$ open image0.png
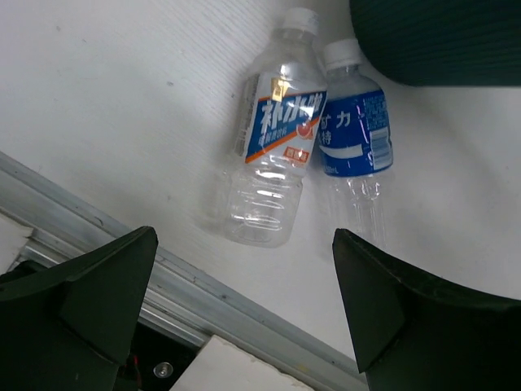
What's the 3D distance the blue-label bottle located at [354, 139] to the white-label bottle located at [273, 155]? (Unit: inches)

approximately 2.9 inches

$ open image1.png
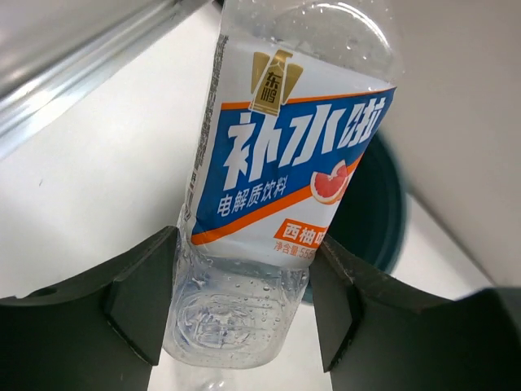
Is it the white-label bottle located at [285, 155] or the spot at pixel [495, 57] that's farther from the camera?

the spot at pixel [495, 57]

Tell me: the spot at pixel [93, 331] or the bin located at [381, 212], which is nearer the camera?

the spot at pixel [93, 331]

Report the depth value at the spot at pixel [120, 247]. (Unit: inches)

approximately 17.9 inches

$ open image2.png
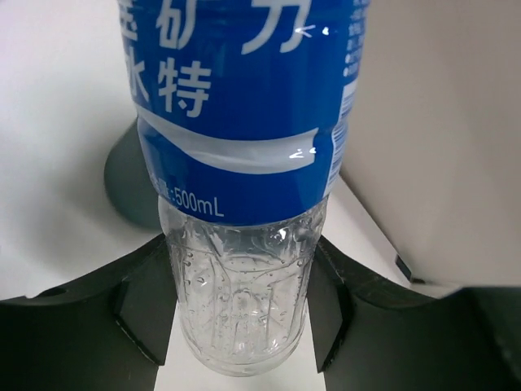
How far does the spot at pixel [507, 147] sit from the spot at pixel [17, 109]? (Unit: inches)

approximately 29.6 inches

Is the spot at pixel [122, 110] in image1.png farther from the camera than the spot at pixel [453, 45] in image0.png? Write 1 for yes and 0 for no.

1

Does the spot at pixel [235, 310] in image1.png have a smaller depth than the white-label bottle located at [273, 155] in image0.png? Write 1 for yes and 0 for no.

1

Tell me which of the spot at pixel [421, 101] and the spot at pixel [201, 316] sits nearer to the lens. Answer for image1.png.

the spot at pixel [201, 316]

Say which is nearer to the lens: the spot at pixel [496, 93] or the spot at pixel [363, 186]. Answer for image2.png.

the spot at pixel [496, 93]

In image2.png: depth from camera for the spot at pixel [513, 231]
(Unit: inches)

approximately 26.8 inches

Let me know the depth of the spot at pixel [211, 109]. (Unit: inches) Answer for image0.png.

approximately 11.7 inches

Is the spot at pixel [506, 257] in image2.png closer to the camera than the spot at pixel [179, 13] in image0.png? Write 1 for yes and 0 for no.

0

